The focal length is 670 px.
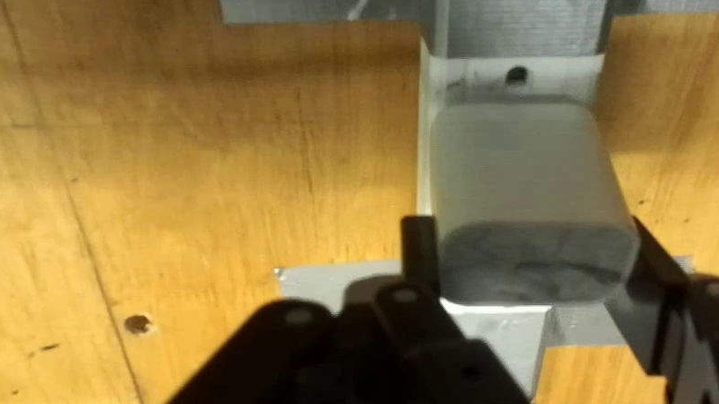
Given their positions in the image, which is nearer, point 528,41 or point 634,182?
point 528,41

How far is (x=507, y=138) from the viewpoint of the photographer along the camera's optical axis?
0.516ft

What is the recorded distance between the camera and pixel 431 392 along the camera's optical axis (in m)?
0.09

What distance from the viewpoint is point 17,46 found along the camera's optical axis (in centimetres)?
19.0

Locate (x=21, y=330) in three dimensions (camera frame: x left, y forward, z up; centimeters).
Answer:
(12.0, 24.9, -4.6)

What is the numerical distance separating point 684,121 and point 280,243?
13.9 centimetres

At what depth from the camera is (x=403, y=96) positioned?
200mm

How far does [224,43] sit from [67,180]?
0.07m

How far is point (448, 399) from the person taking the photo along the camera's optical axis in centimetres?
8.4

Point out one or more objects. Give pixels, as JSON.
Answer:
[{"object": "extension cable", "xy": [582, 74]}]

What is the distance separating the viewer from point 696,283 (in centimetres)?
12.0

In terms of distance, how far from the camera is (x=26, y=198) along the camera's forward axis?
217mm

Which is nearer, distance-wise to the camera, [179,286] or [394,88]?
[394,88]

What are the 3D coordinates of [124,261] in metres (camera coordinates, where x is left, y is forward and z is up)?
(0.079, 0.232, -0.020)

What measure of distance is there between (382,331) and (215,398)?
30 millimetres

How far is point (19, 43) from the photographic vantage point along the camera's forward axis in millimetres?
189

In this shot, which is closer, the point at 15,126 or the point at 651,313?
the point at 651,313
